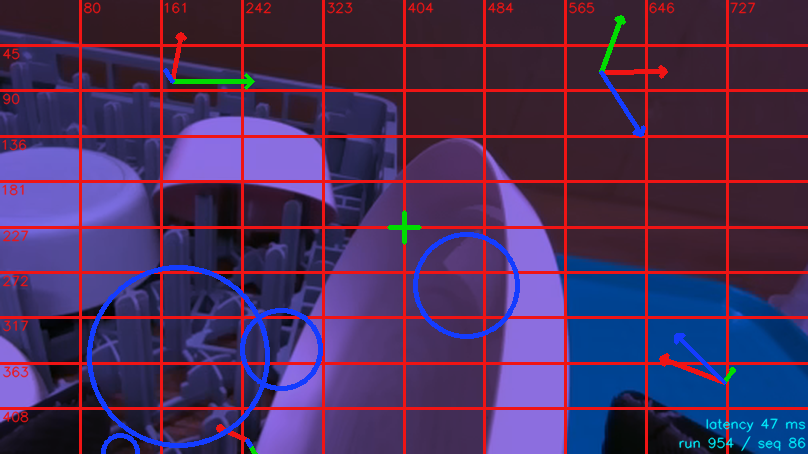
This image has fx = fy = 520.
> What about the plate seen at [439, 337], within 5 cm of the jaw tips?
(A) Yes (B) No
(B)
